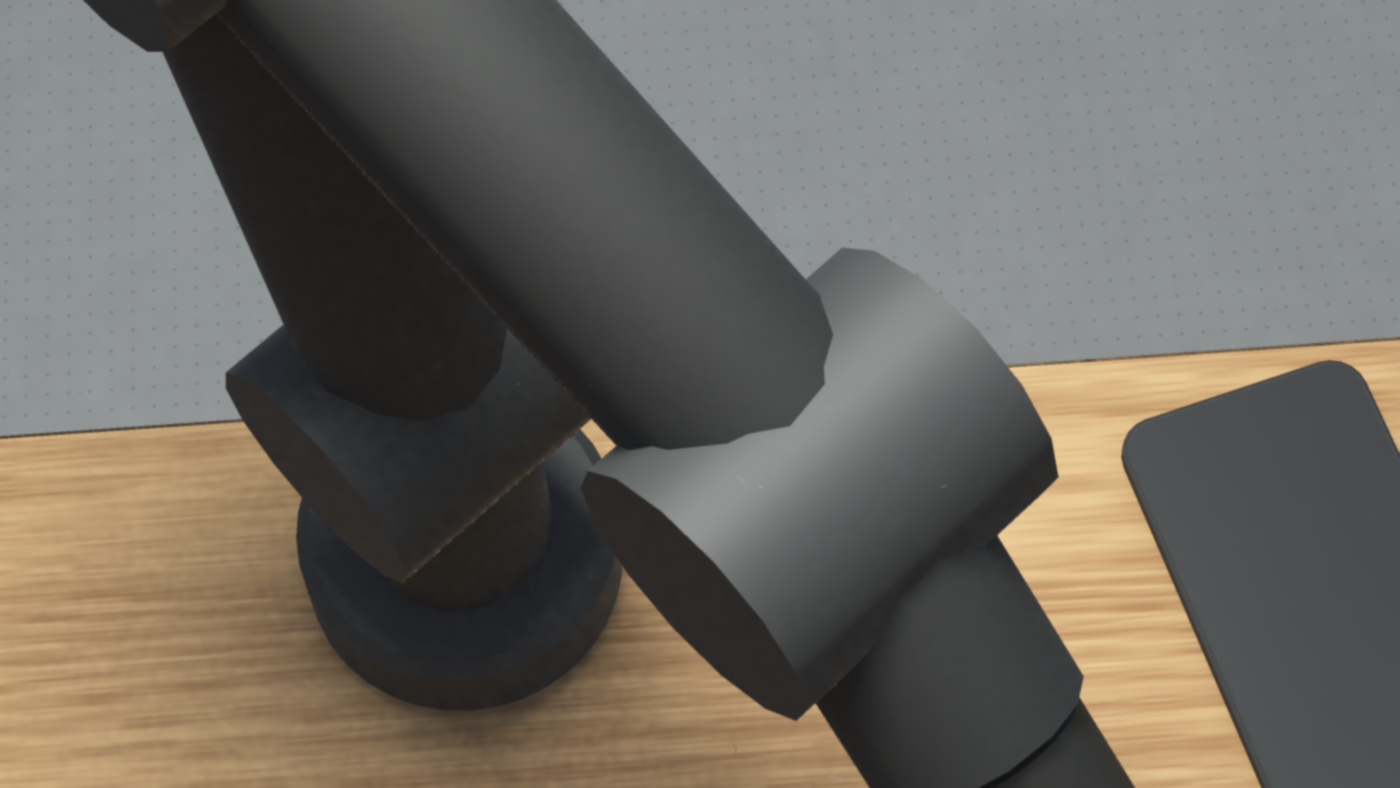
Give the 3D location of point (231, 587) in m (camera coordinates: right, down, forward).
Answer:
(-0.139, 0.057, 1.030)

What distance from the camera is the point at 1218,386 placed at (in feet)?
3.446

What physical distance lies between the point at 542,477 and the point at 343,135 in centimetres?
26.3

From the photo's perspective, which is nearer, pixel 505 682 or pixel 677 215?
pixel 677 215

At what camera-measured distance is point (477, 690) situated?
99.4 centimetres

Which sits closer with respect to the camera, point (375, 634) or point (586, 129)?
point (586, 129)

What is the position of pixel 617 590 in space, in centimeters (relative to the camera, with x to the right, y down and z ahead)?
(-2.4, 5.8, 102.0)

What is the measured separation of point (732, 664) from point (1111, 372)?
0.317m

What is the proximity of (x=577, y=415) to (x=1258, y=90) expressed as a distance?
111.4 cm

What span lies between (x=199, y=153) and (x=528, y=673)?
100.2 cm

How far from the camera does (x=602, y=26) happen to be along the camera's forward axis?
1.973 m

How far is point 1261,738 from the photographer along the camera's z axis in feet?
3.269

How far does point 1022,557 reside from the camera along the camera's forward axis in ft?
3.376

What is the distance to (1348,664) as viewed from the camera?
1005mm

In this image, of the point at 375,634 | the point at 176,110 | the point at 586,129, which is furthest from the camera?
the point at 176,110

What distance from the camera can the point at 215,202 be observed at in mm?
1932

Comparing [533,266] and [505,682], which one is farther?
[505,682]

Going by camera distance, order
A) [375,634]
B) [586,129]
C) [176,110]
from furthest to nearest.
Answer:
1. [176,110]
2. [375,634]
3. [586,129]

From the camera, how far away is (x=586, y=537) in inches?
39.24

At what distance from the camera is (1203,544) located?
1021 mm

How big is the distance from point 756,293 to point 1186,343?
118.3cm

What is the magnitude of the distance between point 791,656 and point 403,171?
0.424 feet

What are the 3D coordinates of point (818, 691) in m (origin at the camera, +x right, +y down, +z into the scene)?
(0.025, 0.063, 0.740)
